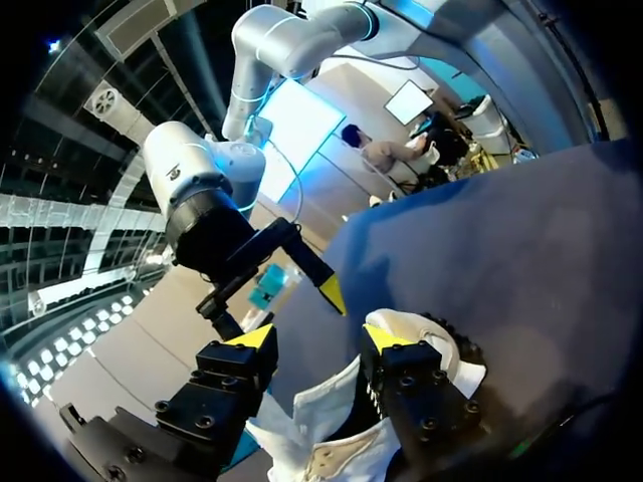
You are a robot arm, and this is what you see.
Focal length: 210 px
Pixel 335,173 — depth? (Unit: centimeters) 209.3cm.
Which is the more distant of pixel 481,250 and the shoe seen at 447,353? That's pixel 481,250.
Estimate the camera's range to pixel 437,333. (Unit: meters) Maybe 0.129m.
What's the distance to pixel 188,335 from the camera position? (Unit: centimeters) Close to 197.6cm.
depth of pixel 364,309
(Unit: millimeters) Somewhere near 390mm.
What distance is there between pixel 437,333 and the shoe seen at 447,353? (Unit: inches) The distance is about 0.7in.
